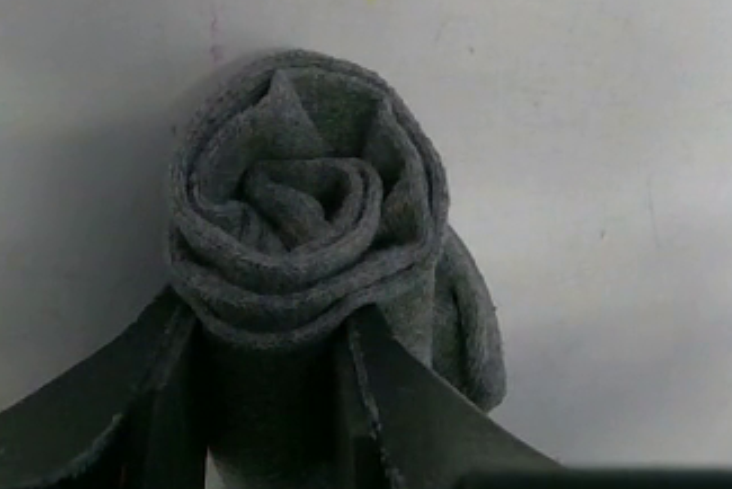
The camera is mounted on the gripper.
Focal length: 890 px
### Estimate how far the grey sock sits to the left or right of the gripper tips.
0.2 inches right

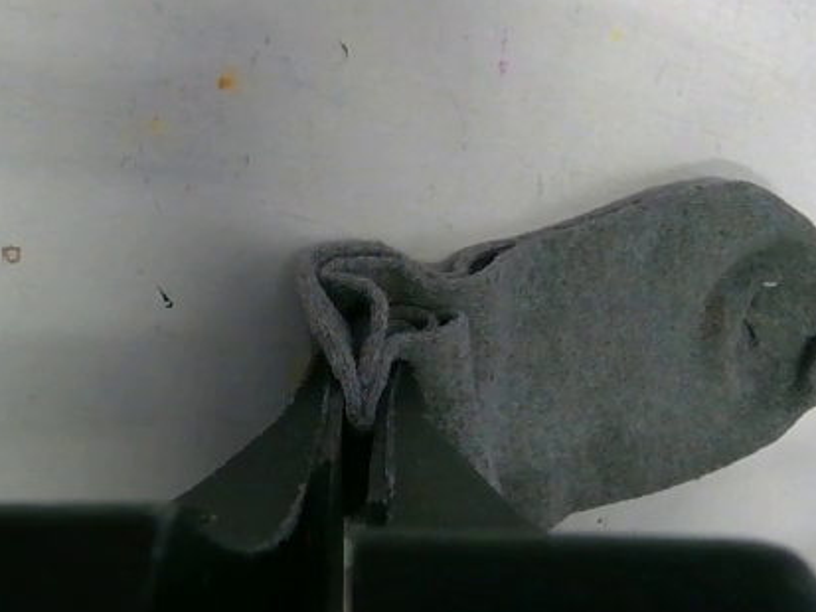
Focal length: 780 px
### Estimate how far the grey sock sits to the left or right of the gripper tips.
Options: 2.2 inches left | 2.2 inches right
2.2 inches right

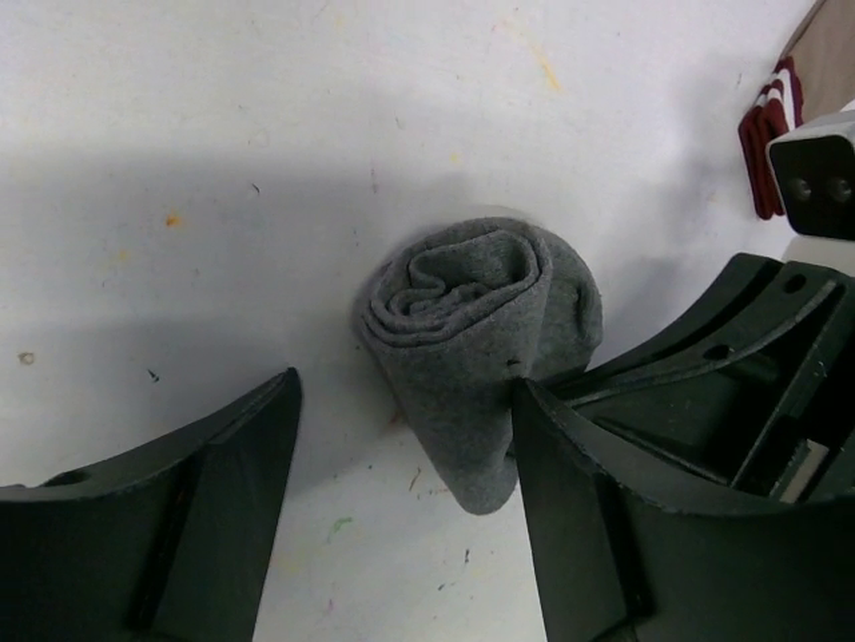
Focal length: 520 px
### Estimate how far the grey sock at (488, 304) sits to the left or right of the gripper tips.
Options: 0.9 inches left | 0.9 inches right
0.9 inches right

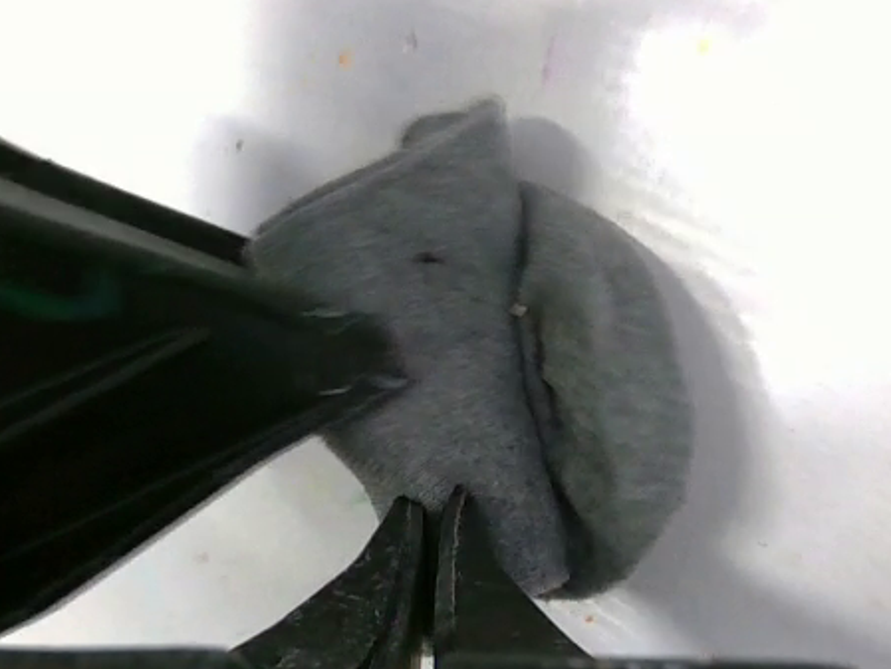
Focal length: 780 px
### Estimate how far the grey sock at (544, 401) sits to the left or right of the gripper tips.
0.8 inches right

